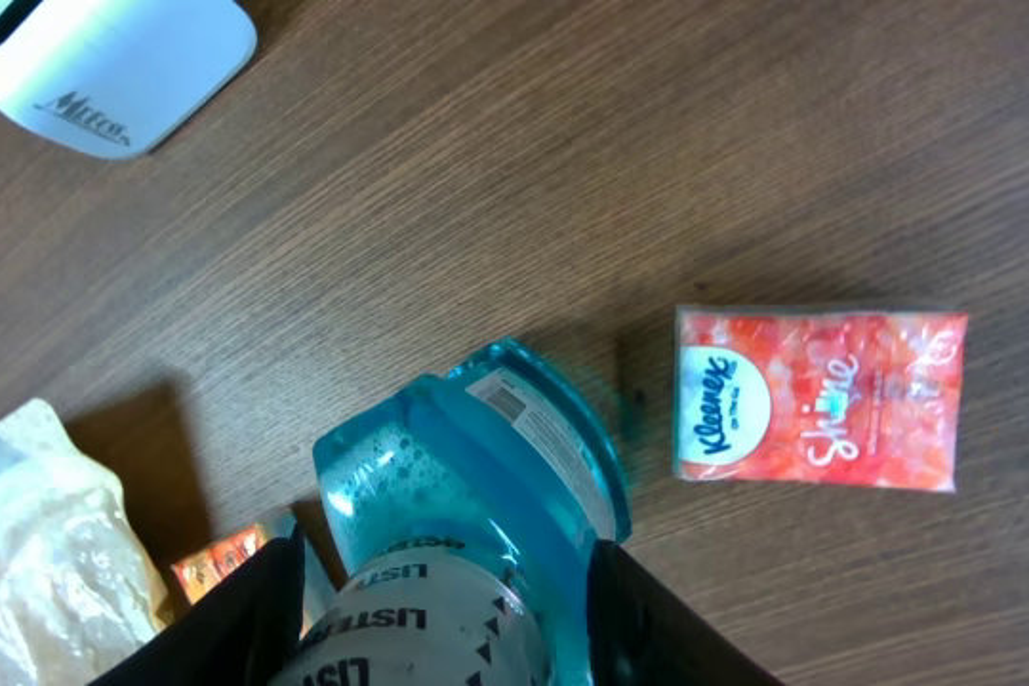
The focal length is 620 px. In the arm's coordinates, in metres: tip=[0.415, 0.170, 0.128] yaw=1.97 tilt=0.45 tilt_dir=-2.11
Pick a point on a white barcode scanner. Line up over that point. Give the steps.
White barcode scanner: pixel (96, 69)
Spot straight below the gripper: (442, 568)
Offset right in the picture ≈ -0.155 m
Offset up in the picture ≈ 0.122 m
Picture right, in the arm's axes = (cos(yaw), sin(yaw)) = (cos(1.97), sin(1.97)) = (-0.389, 0.921)
Picture up, in the arm's axes = (-sin(yaw), cos(yaw)) = (-0.921, -0.389)
Move = offset right · picture right + offset up · picture up = -0.155 · (-0.389, 0.921) + 0.122 · (-0.921, -0.389) = (-0.052, -0.190) m
Goal = tip + move = (0.415, 0.170) + (-0.052, -0.190) = (0.363, -0.020) m
Length of the move = √((-0.052)² + (-0.190)²) = 0.197 m
Lined up already (within 0.02 m)? 0.197 ≥ 0.02, so no
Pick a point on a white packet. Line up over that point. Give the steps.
White packet: pixel (12, 523)
Spot straight below the gripper: (442, 568)
Offset right in the picture ≈ -0.241 m
Offset up in the picture ≈ -0.062 m, ignoring height (the point only appears above the landing spot because of the viewpoint)
Picture right, in the arm's axes = (cos(yaw), sin(yaw)) = (cos(1.97), sin(1.97)) = (-0.389, 0.921)
Picture up, in the arm's axes = (-sin(yaw), cos(yaw)) = (-0.921, -0.389)
Move = offset right · picture right + offset up · picture up = -0.241 · (-0.389, 0.921) + (-0.062) · (-0.921, -0.389) = (0.151, -0.198) m
Goal = tip + move = (0.415, 0.170) + (0.151, -0.198) = (0.566, -0.028) m
Length of the move = √(0.151² + (-0.198)²) = 0.249 m
Lined up already (within 0.02 m)? 0.249 ≥ 0.02, so no
